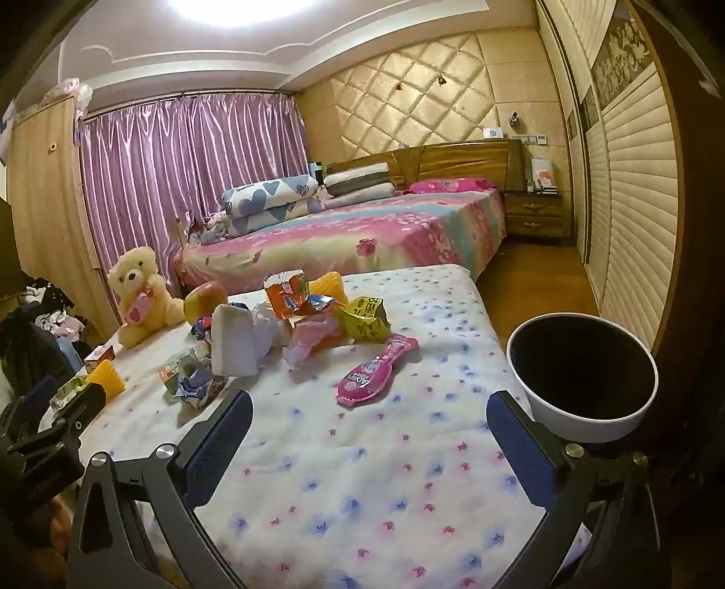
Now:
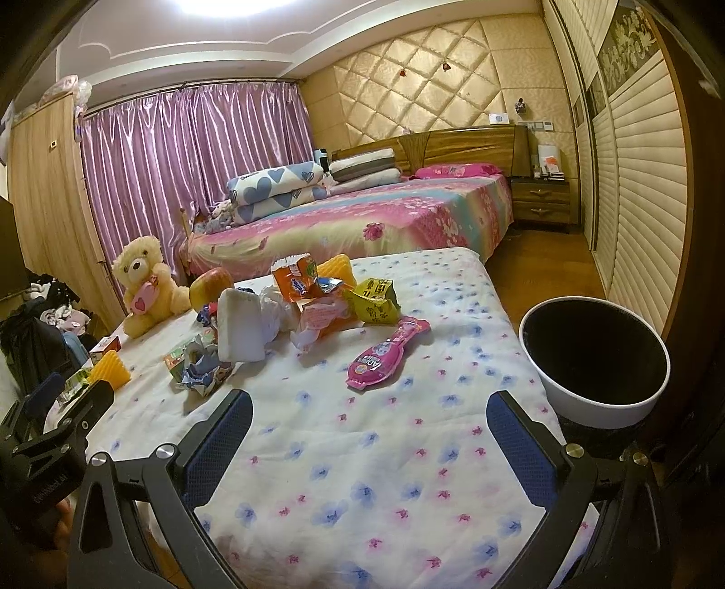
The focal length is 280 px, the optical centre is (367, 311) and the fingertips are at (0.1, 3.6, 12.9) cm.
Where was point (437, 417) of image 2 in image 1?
[424, 433]
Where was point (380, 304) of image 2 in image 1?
[370, 322]
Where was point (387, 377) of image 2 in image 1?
[376, 393]
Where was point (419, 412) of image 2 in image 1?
[407, 428]
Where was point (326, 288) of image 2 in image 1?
[318, 306]
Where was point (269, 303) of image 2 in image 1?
[262, 319]
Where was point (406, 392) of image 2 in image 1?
[394, 409]
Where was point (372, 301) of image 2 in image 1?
[362, 320]
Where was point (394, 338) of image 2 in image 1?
[383, 355]
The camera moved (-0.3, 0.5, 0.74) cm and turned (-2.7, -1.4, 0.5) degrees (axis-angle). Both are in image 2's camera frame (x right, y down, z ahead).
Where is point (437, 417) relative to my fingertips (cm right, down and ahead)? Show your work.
In image 1: (424, 433)
Lens distortion: small
Without the rotation = (424, 433) rotated by (2.7, 1.4, -0.5) degrees = (431, 418)
Disparity in x = 431 - 437 = -6 px, too small to triangulate
Estimated depth ≈ 19.1 cm
Right of the camera ≈ 5.1 cm
Down from the camera ≈ 7.7 cm
Offset = (right, down, depth) - fingertips = (5.1, 7.7, 19.1) - (0.1, 3.6, 12.9) = (5.0, 4.1, 6.2) cm
Between the fingers? no
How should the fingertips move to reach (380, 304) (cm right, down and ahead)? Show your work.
In image 1: (370, 322)
Lens distortion: small
Without the rotation = (370, 322) rotated by (2.7, 1.4, -0.5) degrees = (377, 309)
Disparity in y = 309 - 304 = 5 px, too small to triangulate
Estimated depth ≈ 29.3 cm
Right of the camera = (x - centre x) × depth / focal length = (380 - 367) × 29.3 / 280 = 1.4 cm
Down from the camera = (y - centre y) × depth / focal length = (304 - 311) × 29.3 / 280 = -0.7 cm
Offset = (right, down, depth) - fingertips = (1.4, -0.7, 29.3) - (0.1, 3.6, 12.9) = (1.3, -4.3, 16.4) cm
Between the fingers? no
